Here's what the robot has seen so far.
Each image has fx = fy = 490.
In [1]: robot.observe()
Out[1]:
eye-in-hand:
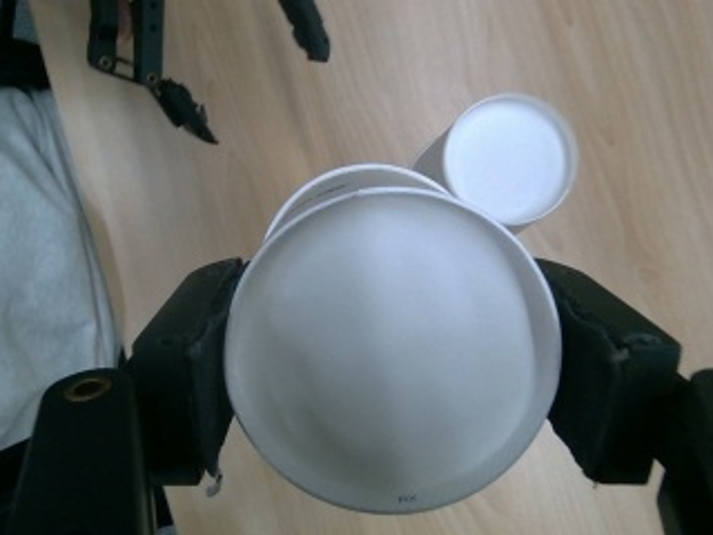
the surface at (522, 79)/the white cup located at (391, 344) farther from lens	surface at (522, 79)
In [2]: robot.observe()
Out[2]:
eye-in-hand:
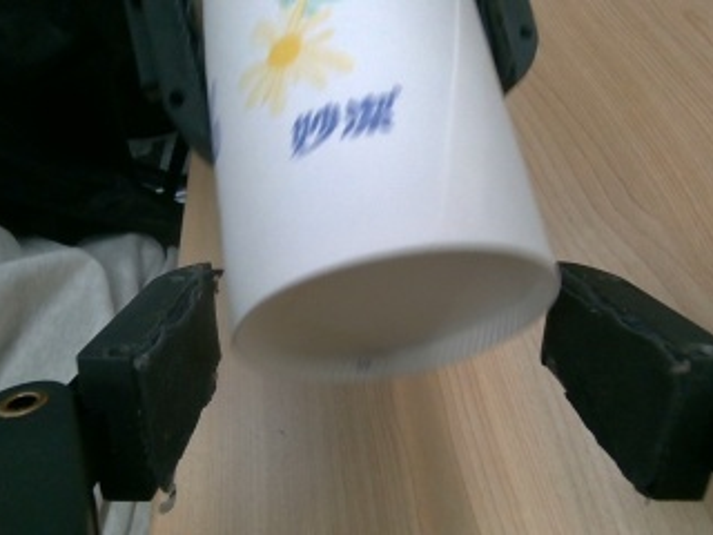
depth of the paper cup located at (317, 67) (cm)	8
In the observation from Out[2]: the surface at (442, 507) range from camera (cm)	18
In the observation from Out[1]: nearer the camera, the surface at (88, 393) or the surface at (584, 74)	surface at (88, 393)
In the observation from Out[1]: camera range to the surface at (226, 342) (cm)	7
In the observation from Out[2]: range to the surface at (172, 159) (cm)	37
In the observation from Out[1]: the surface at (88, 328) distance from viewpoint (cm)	37
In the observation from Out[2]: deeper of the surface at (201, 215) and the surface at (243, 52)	surface at (201, 215)
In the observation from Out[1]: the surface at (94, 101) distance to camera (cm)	38
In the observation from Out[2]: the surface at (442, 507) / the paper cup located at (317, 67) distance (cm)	17
